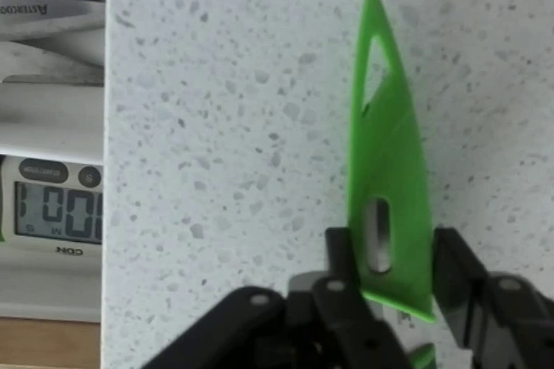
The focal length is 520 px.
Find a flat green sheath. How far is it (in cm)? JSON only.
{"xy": [394, 147], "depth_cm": 14.9}
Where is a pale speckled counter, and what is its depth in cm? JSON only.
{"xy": [235, 133], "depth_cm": 16.5}
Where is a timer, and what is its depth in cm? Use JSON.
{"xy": [56, 199], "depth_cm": 30.9}
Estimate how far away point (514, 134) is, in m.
0.174
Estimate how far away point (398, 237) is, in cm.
15.4
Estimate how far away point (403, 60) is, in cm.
16.3
